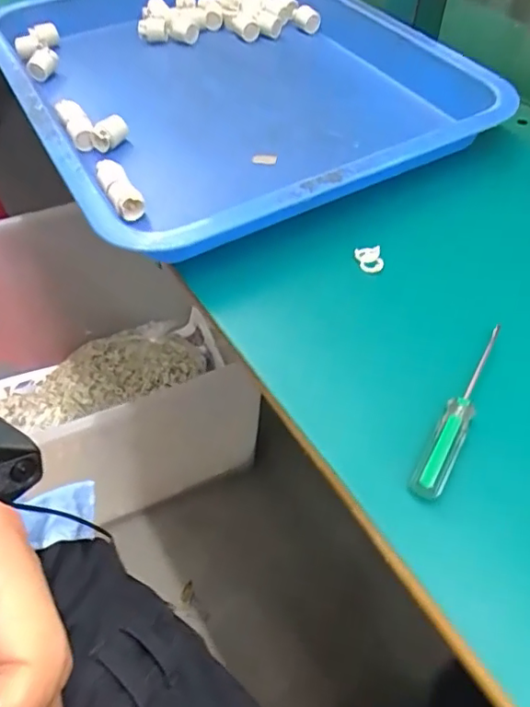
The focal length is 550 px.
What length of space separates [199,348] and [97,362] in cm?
22.3

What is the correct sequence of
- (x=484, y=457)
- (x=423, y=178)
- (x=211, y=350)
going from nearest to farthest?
(x=423, y=178) < (x=484, y=457) < (x=211, y=350)

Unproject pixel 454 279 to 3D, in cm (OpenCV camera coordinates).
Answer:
(18.3, -7.2, 53.1)

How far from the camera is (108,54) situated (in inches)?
23.19

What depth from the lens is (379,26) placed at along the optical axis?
53.1cm

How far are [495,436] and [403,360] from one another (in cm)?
12.6

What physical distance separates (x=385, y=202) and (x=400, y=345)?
0.210 m

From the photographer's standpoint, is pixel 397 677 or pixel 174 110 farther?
pixel 397 677

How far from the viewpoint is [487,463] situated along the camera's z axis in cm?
58.4

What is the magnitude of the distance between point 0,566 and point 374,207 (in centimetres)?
37.9

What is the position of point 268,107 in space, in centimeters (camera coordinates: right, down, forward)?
(0.3, -22.7, 50.5)

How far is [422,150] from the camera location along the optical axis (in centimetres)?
39.2

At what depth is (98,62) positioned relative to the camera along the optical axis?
59.6 cm

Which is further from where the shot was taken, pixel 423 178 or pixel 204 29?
pixel 204 29

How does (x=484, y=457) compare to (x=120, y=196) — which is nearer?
(x=120, y=196)

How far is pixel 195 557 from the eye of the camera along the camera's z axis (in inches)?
39.56

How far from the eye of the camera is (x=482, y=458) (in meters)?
0.582

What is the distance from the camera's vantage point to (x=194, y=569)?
3.252ft

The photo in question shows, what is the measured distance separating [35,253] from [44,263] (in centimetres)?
2.5

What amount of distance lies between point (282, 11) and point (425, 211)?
31.4cm

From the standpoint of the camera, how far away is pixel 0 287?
1.097m

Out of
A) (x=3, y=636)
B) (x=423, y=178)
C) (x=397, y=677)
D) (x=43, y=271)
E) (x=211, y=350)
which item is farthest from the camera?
(x=211, y=350)

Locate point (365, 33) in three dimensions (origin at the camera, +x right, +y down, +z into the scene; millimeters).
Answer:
(105, -333, 569)
